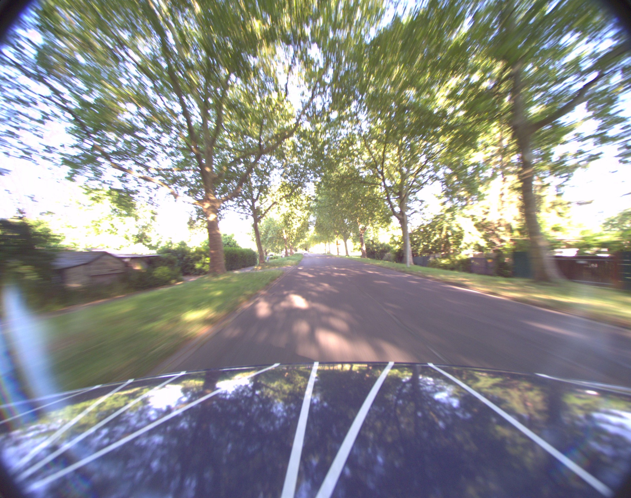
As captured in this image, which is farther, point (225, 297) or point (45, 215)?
point (45, 215)

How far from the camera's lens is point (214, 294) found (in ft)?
26.2

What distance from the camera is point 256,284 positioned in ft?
33.8

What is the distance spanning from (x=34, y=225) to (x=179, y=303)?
317 inches

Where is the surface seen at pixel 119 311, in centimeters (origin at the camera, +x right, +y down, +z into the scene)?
(-523, 159, 586)

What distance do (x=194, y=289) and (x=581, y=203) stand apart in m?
26.2

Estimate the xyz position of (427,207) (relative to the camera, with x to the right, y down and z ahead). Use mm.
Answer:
(10140, -4010, 20316)

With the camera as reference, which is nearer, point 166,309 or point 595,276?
point 166,309

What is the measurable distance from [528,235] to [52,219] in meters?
18.9

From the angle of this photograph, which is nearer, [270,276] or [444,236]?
[270,276]

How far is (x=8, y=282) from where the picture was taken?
7957 millimetres

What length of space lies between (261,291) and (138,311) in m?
4.03

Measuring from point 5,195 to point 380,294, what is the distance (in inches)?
556

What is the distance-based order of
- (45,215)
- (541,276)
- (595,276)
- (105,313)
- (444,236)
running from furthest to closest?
(444,236)
(595,276)
(45,215)
(541,276)
(105,313)

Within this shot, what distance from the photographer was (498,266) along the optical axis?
55.6ft

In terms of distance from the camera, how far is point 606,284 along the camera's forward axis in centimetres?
1103

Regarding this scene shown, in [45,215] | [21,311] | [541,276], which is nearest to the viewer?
[541,276]

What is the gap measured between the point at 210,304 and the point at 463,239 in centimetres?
2410

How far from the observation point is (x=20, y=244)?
7906 mm

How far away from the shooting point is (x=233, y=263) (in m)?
27.4

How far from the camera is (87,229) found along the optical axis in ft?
145

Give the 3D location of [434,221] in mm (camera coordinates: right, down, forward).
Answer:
(10468, -2645, 19690)

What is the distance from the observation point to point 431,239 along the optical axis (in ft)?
80.7
